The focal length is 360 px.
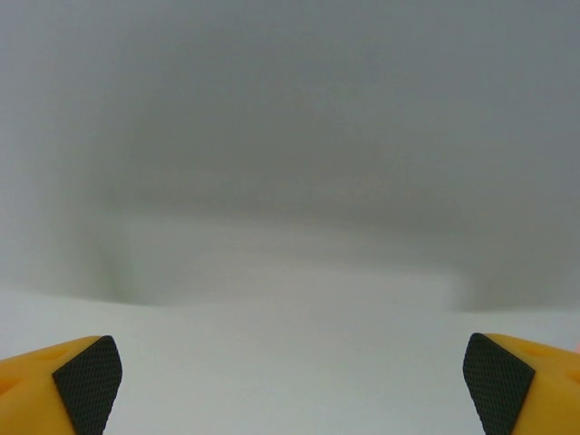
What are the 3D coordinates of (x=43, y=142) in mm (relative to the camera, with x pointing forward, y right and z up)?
(90, -62, 19)

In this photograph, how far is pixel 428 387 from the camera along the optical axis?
119mm

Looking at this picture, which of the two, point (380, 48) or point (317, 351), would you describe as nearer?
point (380, 48)

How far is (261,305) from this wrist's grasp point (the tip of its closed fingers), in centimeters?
2.0

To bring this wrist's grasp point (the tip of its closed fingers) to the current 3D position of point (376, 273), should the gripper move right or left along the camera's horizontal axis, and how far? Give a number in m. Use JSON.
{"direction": "right", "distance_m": 0.025}

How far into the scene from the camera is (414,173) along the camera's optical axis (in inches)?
3.54

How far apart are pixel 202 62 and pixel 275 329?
0.256 feet

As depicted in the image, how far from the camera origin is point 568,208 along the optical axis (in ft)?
0.30

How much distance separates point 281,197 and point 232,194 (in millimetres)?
13

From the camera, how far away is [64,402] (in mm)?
73

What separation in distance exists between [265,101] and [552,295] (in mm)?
98

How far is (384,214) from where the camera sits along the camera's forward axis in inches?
3.72

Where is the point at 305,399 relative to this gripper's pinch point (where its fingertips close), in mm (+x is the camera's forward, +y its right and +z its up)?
(30, 6, -28)

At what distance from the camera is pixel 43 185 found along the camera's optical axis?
0.10 metres

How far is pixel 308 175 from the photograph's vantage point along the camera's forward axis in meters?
0.09

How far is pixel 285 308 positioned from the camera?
108 mm

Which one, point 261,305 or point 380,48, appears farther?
point 261,305

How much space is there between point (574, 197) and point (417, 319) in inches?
2.07

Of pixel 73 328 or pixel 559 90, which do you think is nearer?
pixel 559 90

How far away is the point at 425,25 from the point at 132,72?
0.07 metres

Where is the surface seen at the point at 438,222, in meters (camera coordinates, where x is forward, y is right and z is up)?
(0.095, 0.041, -0.001)

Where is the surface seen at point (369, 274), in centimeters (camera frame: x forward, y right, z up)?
(10.2, 2.4, -1.6)

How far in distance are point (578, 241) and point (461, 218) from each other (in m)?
0.03

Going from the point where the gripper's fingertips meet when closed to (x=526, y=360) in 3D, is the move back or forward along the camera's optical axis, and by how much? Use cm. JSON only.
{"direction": "back", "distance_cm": 2.1}

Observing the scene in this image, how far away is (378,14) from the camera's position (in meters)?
0.08
